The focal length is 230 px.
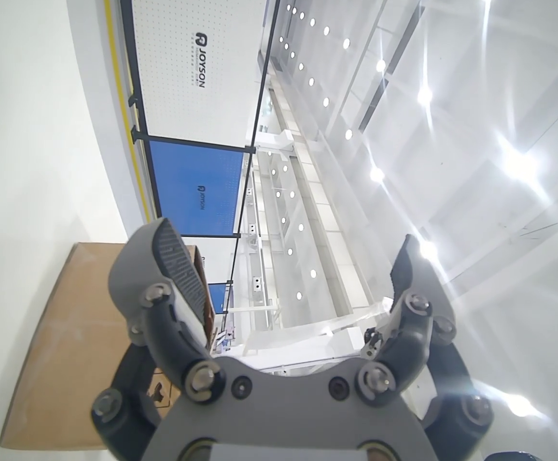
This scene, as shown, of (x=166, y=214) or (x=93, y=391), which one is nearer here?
(x=93, y=391)

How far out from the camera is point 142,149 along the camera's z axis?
92.76 inches

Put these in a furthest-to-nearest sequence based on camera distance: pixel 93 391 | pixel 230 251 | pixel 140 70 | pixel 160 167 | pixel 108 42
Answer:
pixel 230 251, pixel 160 167, pixel 140 70, pixel 108 42, pixel 93 391

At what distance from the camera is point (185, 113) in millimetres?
2106

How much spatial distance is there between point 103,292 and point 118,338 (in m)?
0.065

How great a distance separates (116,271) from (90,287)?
27.8 centimetres

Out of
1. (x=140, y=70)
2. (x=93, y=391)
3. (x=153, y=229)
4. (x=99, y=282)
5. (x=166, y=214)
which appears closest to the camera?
(x=153, y=229)

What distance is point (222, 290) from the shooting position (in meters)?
4.263

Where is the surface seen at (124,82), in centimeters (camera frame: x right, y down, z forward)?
(-129.2, -122.8, 186.7)

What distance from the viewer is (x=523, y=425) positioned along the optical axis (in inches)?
108.16

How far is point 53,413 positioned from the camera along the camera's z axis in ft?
0.691

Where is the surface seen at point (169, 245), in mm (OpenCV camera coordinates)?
(-48, 7, 102)

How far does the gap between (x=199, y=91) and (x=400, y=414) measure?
2412 millimetres

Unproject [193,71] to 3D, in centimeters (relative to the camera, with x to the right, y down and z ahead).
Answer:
(-70.9, -131.6, 186.1)

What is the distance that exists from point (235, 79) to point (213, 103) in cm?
28.9

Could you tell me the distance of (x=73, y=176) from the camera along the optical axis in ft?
1.024

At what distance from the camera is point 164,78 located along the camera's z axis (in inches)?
73.99

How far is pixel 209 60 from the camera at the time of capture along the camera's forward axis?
1.820 meters

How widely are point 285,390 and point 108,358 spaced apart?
0.286 metres

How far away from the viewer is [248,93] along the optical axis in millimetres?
2036

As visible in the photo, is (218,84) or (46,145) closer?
(46,145)

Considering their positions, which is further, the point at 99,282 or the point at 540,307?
the point at 540,307
